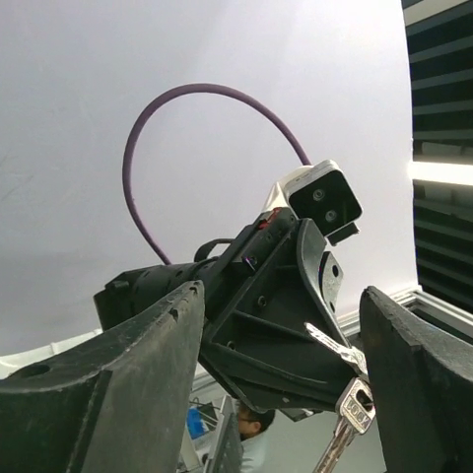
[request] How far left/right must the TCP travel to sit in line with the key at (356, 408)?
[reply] About 0.030 m to the right, I think.
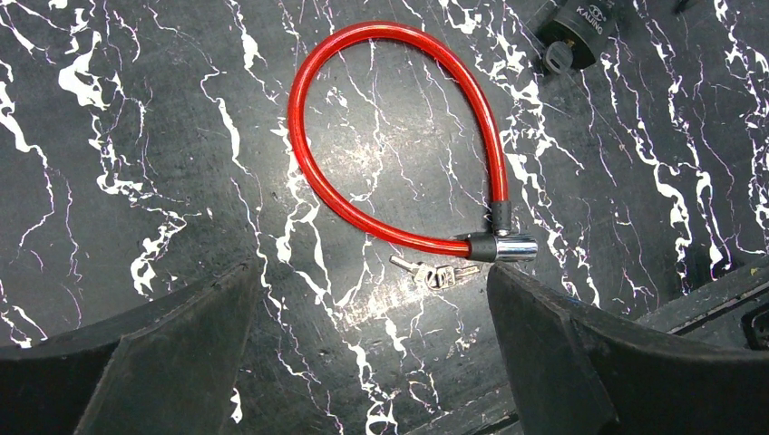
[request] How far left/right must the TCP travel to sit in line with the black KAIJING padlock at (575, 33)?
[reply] About 0.174 m to the right, I think.
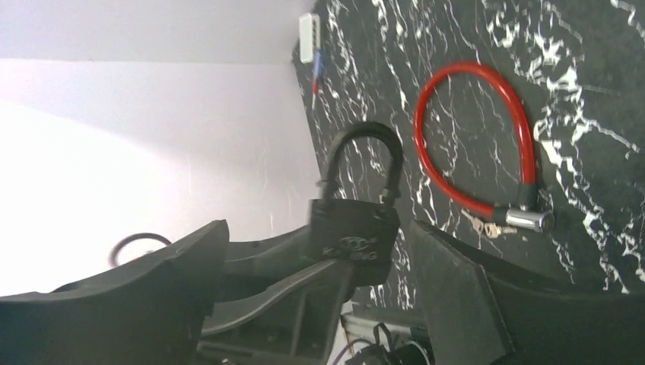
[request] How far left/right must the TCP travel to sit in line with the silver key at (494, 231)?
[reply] About 0.218 m to the right, I think.
